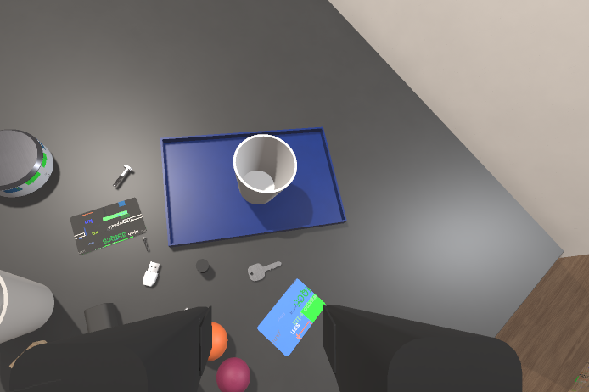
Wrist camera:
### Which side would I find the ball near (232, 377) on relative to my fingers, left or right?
Left

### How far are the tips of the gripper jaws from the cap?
0.280 m

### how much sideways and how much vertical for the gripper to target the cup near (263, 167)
Left: 0.004 m, up: 0.094 m

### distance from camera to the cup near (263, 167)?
0.443 m

